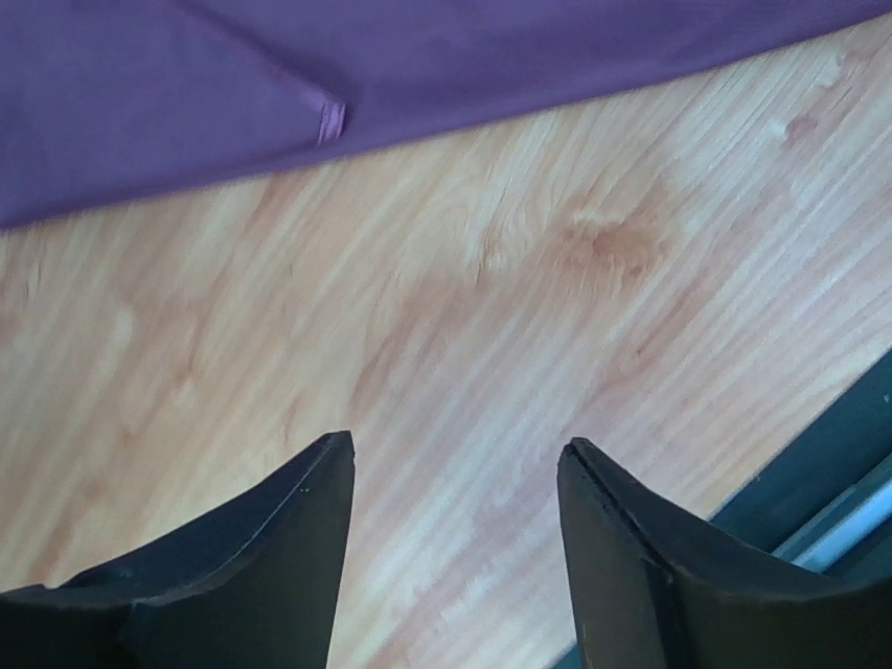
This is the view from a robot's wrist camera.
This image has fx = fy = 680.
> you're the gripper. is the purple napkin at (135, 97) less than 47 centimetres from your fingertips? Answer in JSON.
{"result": true}
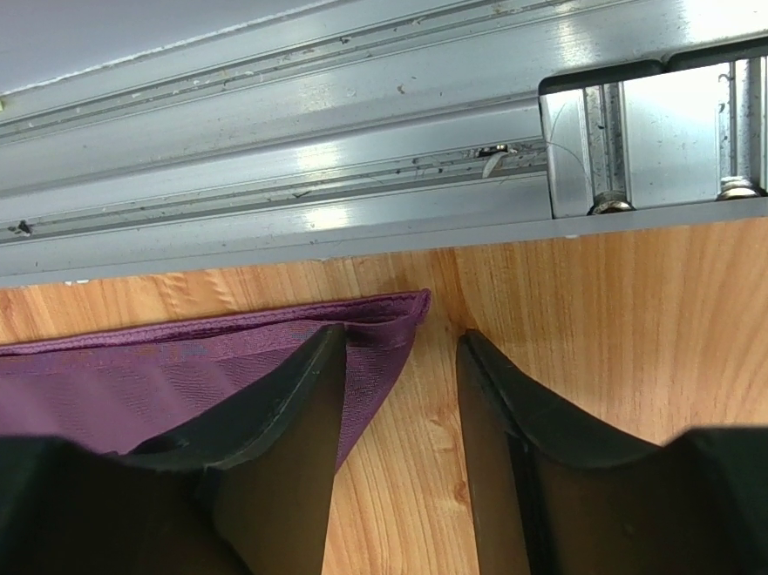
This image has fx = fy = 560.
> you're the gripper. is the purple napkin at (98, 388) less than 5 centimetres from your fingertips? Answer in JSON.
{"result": false}
